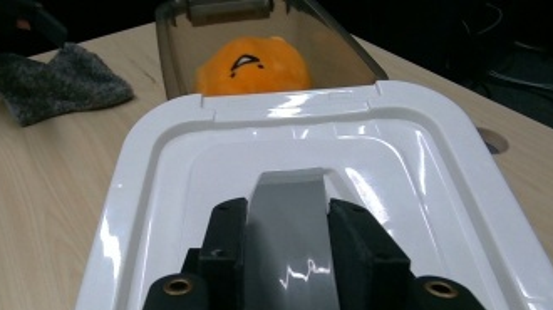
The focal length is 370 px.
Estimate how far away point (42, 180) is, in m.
0.390
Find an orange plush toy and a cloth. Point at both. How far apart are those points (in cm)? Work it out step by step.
Orange plush toy: pixel (257, 64), depth: about 32.8 cm
Cloth: pixel (64, 86), depth: about 45.1 cm
Gap in the image plane: about 23.9 cm
Depth gap = 45.1 - 32.8 = 12.3 cm
Total distance = sqrt(gap in the image plane^2 + depth gap^2) = sqrt(23.9^2 + 12.3^2) = 26.9 cm
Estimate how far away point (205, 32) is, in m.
0.413
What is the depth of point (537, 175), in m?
0.383
